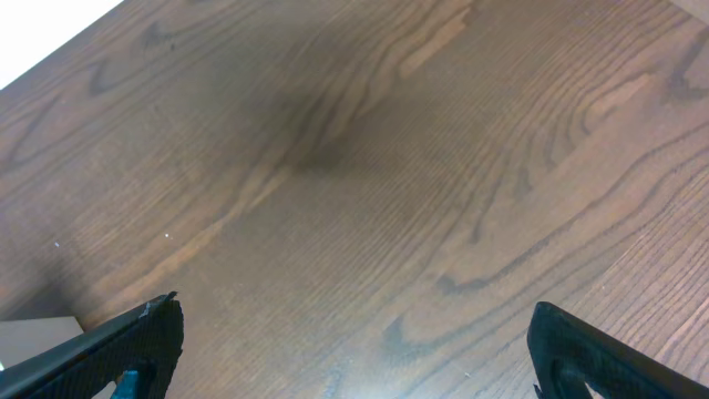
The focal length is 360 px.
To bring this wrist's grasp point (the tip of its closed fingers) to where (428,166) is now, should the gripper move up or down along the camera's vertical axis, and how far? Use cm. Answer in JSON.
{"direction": "up", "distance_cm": 6.7}

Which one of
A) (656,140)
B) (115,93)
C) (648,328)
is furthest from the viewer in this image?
(115,93)

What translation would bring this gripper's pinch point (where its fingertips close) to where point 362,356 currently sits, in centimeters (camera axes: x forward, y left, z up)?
(23.7, -1.1, -11.2)

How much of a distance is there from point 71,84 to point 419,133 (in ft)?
1.422

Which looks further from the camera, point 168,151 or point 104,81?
point 104,81

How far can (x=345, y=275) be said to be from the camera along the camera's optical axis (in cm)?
35.2

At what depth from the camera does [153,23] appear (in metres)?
0.460

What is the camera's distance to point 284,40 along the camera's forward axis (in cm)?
43.4

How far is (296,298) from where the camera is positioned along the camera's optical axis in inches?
13.82

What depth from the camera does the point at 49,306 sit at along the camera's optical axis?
14.68 inches

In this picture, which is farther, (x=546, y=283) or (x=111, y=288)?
(x=111, y=288)

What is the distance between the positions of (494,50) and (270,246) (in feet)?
1.077

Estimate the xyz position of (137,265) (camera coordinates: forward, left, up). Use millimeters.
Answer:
(376, 224, -71)

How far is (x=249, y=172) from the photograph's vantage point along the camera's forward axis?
39.1 centimetres

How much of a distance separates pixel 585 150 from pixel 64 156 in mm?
579

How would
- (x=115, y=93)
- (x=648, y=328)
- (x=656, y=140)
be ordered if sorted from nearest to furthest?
(x=648, y=328)
(x=656, y=140)
(x=115, y=93)

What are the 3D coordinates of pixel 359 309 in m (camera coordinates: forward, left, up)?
(0.343, -0.008, -0.107)

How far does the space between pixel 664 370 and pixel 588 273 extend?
12.70 inches

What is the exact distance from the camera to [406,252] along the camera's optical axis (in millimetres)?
353

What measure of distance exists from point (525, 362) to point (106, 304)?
412 mm

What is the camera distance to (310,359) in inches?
13.18

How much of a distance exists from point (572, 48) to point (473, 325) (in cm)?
32.0

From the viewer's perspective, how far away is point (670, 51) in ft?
1.261

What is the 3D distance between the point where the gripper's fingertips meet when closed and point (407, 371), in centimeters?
26.6

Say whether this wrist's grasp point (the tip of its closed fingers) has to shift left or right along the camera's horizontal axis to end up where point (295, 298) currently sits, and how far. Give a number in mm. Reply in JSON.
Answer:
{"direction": "left", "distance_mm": 54}

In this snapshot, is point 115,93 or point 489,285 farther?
point 115,93

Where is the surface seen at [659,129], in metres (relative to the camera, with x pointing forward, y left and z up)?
(0.363, -0.314, 0.070)
